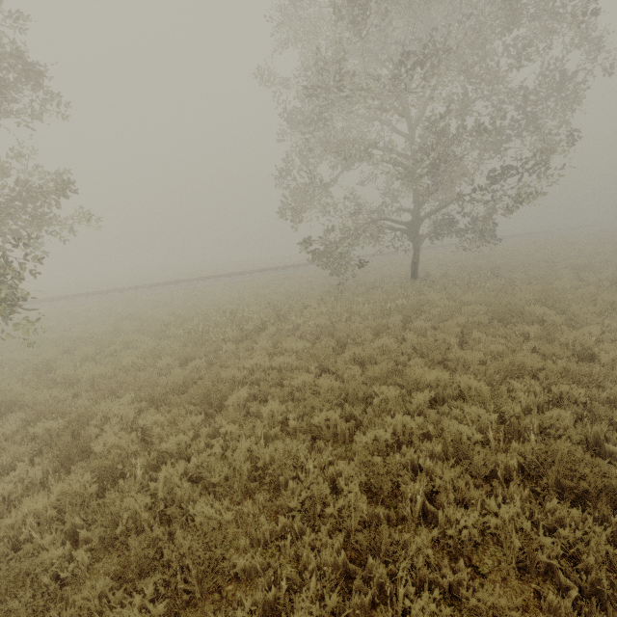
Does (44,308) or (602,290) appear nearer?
(602,290)

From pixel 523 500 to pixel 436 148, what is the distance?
38.0 ft

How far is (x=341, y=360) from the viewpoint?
8.16 m

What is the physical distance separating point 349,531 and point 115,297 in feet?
83.2

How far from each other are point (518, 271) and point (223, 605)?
822 inches

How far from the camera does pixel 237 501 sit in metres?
4.45

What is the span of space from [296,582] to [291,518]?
691 mm

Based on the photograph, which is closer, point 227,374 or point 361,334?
point 227,374

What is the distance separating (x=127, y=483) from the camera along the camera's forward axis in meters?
4.49

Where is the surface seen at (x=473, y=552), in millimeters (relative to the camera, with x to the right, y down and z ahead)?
(1844, 2726, 3441)

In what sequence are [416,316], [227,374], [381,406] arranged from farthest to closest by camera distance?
[416,316]
[227,374]
[381,406]

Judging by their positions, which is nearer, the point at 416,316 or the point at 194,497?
the point at 194,497

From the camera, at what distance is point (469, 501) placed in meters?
3.77

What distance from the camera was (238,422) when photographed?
6.07 m

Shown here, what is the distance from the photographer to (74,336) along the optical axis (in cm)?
1287

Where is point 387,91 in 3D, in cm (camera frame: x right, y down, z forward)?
(284, -787, 1116)

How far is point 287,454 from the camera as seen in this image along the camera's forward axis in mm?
4926

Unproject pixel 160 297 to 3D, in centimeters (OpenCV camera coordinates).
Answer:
(-1057, -79, 2203)

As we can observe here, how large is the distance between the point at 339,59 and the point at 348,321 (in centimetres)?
890

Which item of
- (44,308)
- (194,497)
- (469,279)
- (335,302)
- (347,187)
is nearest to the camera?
(194,497)

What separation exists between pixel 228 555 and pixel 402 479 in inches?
98.7

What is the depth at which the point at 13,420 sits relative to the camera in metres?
6.69

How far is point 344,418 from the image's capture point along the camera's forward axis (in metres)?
6.01
